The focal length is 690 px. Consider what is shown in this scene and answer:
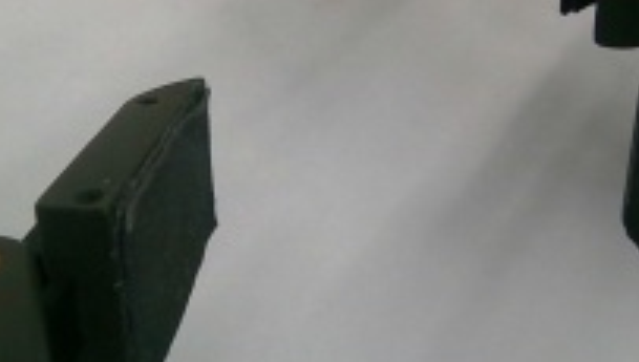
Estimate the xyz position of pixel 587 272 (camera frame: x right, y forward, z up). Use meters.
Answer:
(0.098, 0.248, -0.033)

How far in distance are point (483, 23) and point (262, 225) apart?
5.45 inches

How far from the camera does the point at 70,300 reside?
2.95 inches

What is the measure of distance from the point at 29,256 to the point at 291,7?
17.8 cm

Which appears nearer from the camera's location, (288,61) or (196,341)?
(196,341)

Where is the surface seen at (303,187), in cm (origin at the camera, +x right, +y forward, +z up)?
(-0.5, 21.2, -0.2)

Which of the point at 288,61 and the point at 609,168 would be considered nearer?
the point at 288,61

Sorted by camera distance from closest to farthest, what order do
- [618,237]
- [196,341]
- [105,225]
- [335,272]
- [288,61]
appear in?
[105,225]
[196,341]
[335,272]
[288,61]
[618,237]

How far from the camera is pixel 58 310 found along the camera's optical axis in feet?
0.240

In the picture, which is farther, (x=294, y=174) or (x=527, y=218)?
(x=527, y=218)

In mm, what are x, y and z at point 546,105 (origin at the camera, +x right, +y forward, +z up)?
(93, 275, 31)

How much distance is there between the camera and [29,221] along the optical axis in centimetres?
17.5

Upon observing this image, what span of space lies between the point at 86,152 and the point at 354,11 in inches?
7.14

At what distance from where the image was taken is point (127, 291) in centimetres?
7.6

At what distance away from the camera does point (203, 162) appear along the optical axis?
0.339 ft

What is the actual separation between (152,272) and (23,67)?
0.423 feet

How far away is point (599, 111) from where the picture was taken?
28.7cm

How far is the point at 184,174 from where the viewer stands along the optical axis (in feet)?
0.307

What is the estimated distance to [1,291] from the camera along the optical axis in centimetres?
6.9

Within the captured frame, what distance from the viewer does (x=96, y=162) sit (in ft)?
0.267

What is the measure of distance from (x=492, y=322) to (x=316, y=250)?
0.211ft

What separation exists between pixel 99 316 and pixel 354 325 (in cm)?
13.3

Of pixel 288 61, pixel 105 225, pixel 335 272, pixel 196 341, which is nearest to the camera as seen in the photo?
pixel 105 225
